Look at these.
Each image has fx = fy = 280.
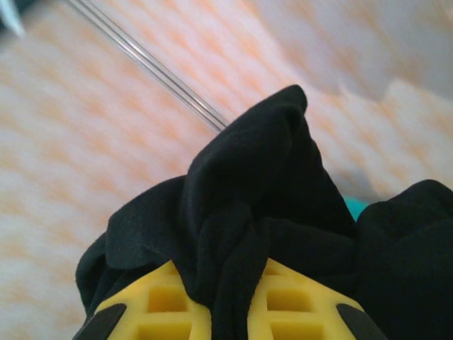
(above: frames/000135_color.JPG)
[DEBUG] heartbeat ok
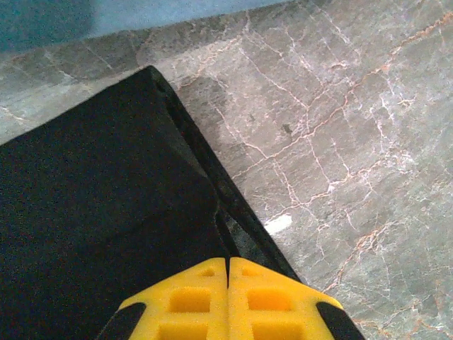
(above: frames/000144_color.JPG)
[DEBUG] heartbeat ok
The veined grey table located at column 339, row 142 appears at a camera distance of 13.8 cm.
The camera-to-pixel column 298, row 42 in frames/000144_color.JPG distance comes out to 12.5 cm.
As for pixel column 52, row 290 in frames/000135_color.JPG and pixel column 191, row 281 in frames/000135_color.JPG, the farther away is pixel column 52, row 290 in frames/000135_color.JPG.
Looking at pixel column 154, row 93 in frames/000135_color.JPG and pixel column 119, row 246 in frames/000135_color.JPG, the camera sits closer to pixel column 119, row 246 in frames/000135_color.JPG.
